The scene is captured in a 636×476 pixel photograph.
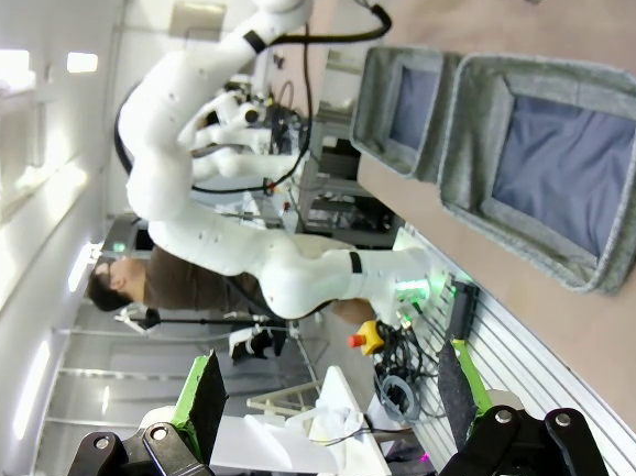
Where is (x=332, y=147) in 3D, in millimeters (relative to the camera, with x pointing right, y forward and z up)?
(79, 2076, 471)

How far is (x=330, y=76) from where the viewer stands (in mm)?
1767

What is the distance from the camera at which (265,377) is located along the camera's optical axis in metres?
3.544

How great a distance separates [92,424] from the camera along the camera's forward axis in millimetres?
2813

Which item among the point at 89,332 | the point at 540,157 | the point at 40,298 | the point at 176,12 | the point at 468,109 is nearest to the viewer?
the point at 540,157

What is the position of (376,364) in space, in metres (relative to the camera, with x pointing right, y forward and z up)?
(0.165, 1.077, -0.350)

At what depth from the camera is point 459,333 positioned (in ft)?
2.549

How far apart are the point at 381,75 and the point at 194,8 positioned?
550.9cm

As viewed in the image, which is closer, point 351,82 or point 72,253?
point 351,82

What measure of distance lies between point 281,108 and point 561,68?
2062mm

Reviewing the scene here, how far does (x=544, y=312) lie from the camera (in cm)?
44.9

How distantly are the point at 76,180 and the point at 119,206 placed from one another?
127.0 centimetres

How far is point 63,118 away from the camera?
3155 millimetres

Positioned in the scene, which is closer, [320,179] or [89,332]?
[320,179]

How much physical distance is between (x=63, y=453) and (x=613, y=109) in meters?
3.644

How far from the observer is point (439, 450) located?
817mm

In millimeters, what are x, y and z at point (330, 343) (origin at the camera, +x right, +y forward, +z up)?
(106, 3214, -858)

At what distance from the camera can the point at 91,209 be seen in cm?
447.4

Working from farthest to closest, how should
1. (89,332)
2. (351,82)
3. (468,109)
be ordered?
1. (89,332)
2. (351,82)
3. (468,109)

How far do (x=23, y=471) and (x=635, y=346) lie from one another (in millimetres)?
3476

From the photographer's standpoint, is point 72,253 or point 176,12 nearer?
point 72,253

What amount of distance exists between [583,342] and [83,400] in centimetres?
378.3

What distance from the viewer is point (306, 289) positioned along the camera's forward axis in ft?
2.578
